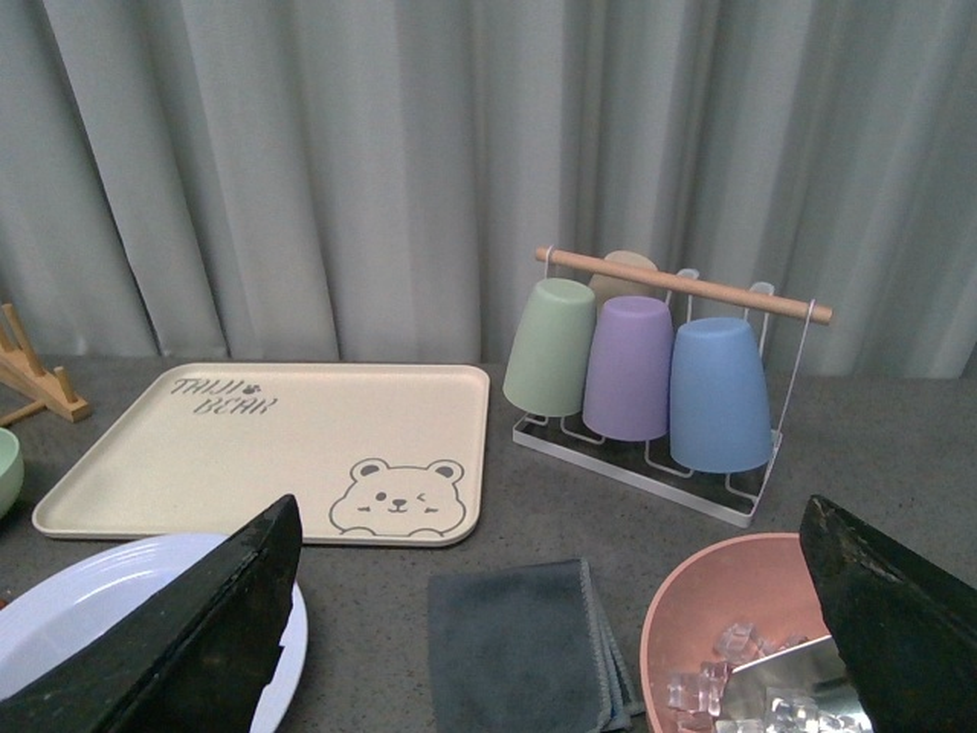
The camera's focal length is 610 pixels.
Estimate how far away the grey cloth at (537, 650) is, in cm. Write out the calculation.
True span: about 12.3 cm
Opposite edges: (427, 662), (615, 643)
Span in the image = sqrt((615 - 427)^2 + (662 - 643)^2) = 189 px
Depth = focal length * true span / span in the image = 610 * 12.3 / 189 = 39.7 cm
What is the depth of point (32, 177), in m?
0.641
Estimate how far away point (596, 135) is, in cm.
65.0
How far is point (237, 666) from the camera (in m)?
0.079
